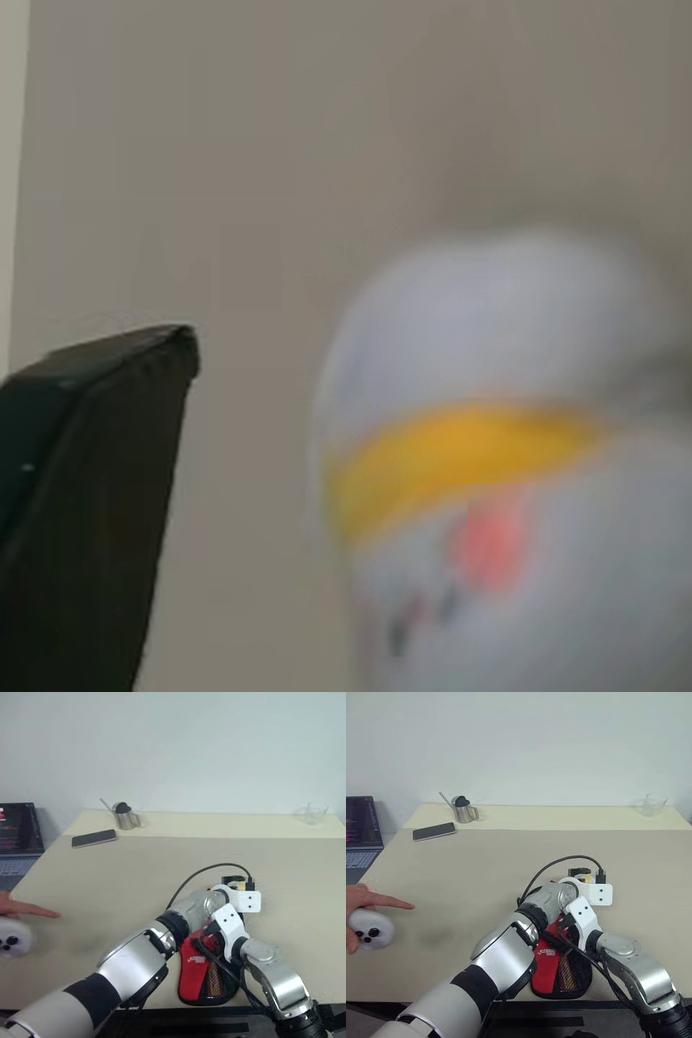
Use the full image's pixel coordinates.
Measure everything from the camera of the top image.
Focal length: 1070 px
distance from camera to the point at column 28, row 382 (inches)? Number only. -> 3.2
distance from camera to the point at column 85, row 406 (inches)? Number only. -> 3.0
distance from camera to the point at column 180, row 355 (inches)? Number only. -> 4.0
